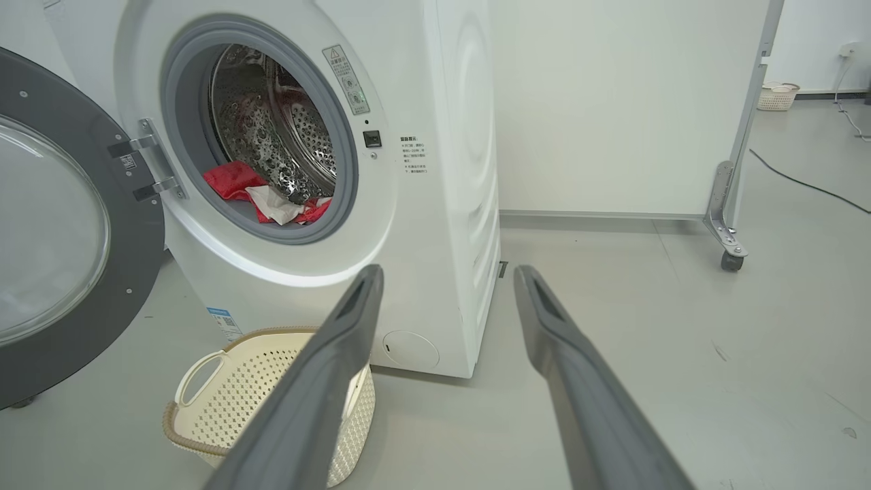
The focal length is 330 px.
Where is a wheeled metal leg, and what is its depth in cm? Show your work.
Position in the image: (733, 256)
Opposite edges: (716, 172), (730, 271)
Size in pixels = √((730 − 716)² + (271 − 172)²) = 100 px
Physical size ≈ 23.2 cm
Depth = focal length × physical size / size in pixels = 330 × 23.2 / 100 = 76.6 cm
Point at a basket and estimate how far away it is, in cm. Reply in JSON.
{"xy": [207, 417], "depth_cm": 51.4}
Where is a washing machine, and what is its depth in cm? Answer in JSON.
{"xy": [186, 67], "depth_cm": 41.6}
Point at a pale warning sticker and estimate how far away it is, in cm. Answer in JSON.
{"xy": [337, 60], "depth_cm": 36.9}
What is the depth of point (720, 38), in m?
0.632
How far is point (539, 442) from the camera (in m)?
0.483
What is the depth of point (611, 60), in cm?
71.2
